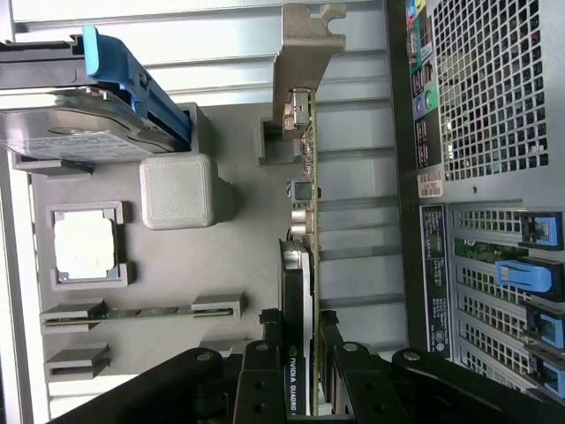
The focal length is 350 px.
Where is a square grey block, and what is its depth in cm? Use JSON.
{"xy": [177, 191], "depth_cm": 13.4}
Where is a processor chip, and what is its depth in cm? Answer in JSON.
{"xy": [85, 246], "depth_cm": 25.5}
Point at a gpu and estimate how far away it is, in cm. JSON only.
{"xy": [300, 221], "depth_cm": 15.9}
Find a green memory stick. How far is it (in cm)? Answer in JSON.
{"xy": [142, 311], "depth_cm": 26.6}
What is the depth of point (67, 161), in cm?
23.9
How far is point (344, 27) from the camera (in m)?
0.28
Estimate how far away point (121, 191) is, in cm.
27.1
